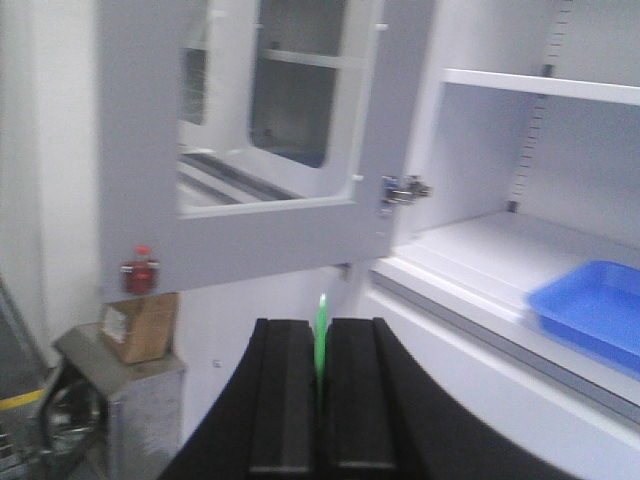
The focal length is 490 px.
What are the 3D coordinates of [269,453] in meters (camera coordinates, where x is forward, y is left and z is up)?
(0.078, 0.008, -0.036)

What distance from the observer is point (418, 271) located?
0.776m

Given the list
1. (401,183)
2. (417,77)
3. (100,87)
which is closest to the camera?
(100,87)

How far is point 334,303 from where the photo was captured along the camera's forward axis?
87.6 cm

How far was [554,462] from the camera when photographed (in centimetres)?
60.6

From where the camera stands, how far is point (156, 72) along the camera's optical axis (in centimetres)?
51.4

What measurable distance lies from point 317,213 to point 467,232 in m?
0.367

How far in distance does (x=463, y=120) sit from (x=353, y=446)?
3.021 feet

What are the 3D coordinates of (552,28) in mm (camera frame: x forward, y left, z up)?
(1005, -470, 398)

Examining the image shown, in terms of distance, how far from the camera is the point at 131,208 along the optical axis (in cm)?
54.2

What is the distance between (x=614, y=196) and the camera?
958mm

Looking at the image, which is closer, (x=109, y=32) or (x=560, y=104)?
(x=109, y=32)

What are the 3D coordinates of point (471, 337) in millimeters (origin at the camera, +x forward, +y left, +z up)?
(714, -219, -162)

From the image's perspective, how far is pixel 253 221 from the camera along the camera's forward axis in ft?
2.109

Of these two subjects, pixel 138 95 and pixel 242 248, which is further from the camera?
pixel 242 248

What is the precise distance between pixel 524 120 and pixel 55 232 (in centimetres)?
121.1

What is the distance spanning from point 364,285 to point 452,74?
14.60 inches

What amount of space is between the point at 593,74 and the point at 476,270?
49.4cm

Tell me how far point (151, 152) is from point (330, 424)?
1.635ft

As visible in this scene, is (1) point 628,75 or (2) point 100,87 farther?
(1) point 628,75

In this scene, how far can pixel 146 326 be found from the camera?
1241mm

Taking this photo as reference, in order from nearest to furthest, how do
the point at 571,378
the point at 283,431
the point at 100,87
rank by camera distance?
1. the point at 283,431
2. the point at 100,87
3. the point at 571,378

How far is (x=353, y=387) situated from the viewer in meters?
0.096
